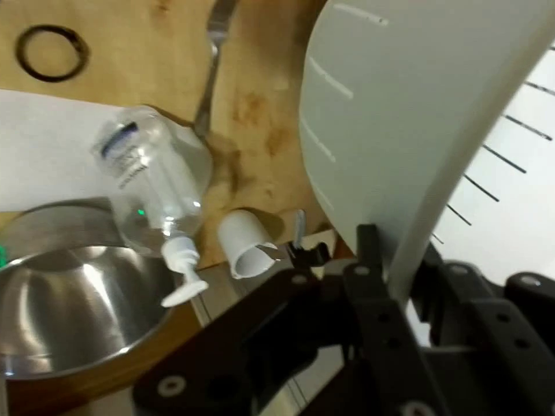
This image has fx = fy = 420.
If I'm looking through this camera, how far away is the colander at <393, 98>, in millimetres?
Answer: around 151 mm
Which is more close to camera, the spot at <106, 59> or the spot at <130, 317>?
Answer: the spot at <106, 59>
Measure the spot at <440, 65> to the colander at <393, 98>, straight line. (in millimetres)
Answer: around 23 mm
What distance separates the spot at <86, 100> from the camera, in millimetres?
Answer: around 520 mm
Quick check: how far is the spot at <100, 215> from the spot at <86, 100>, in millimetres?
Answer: around 143 mm
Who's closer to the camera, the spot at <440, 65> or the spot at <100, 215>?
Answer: the spot at <440, 65>
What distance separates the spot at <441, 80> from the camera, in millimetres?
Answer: around 129 mm
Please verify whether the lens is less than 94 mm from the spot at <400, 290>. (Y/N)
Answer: N
